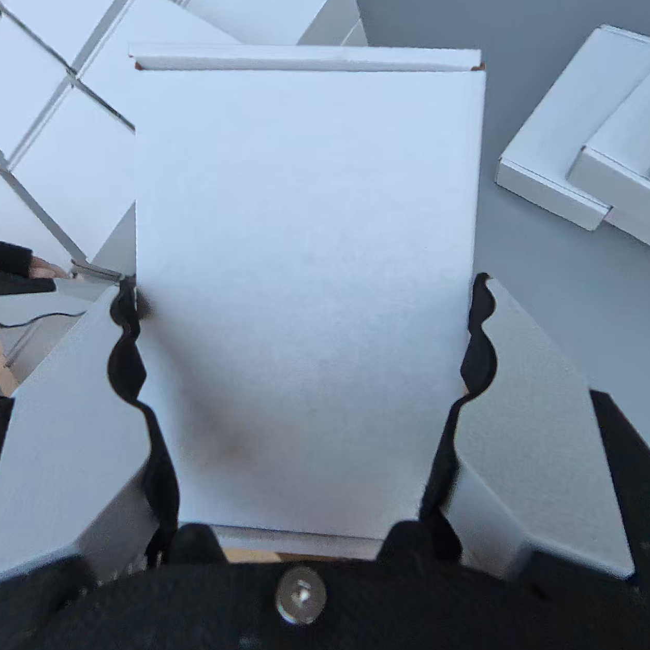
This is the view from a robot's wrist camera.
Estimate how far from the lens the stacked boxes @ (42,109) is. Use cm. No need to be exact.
It's 38 centimetres away.
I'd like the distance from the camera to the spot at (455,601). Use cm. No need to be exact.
Approximately 5 centimetres.
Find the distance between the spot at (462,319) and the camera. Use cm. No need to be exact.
Looks like 13 centimetres.
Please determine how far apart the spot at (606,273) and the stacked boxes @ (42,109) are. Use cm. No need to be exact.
Looks like 56 centimetres.
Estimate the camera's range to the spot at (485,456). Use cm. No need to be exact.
That's 7 centimetres.
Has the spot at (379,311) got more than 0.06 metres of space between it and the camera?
yes
